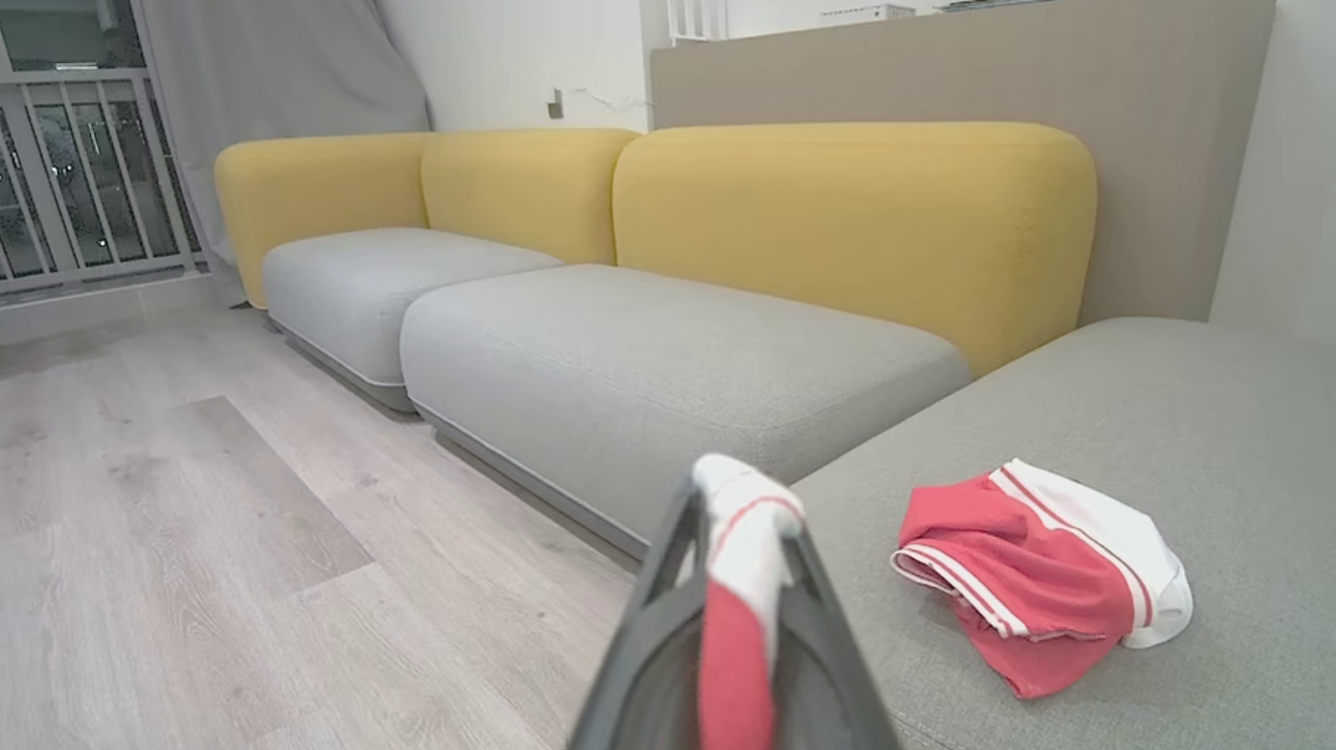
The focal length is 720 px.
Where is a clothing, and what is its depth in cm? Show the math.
Position in the image: (1054, 566)
Edges: (969, 636), (1112, 498)
Size in the image = sqrt((1112 - 969)^2 + (636 - 498)^2) = 199 px
True size: about 13.6 cm
Depth = focal length * true size / size in the image = 720 * 13.6 / 199 = 49.2 cm
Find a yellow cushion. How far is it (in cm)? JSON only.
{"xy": [915, 225], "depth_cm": 131.3}
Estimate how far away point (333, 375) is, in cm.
217.2
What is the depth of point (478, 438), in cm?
146.0
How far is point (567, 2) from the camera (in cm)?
240.5
